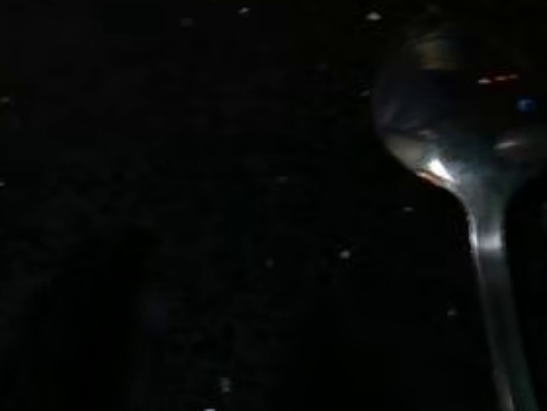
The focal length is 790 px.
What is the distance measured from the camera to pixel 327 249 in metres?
0.158

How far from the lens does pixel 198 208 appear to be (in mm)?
167

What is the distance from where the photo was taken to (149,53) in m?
0.198

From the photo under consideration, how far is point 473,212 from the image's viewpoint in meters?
0.159

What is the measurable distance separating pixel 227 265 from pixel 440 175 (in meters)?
0.048

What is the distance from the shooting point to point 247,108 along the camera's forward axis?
0.603 ft

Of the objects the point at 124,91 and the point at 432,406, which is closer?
the point at 432,406

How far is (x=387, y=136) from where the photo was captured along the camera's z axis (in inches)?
6.80

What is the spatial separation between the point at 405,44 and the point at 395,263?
6.3 centimetres

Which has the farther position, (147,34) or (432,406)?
(147,34)

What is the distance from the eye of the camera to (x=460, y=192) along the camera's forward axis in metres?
0.162

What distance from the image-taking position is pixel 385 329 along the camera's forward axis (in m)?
0.146

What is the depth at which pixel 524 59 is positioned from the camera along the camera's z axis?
7.18 inches

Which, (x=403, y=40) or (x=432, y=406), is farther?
(x=403, y=40)

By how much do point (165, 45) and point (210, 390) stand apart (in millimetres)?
94

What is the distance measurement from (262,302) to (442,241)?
3.7 centimetres

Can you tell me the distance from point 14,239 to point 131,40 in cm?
6.3

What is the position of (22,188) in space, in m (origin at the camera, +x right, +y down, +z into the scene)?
(-0.055, -0.004, 0.175)

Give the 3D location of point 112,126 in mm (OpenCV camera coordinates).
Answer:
(-38, -19, 184)

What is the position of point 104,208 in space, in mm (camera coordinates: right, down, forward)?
(-36, 0, 169)
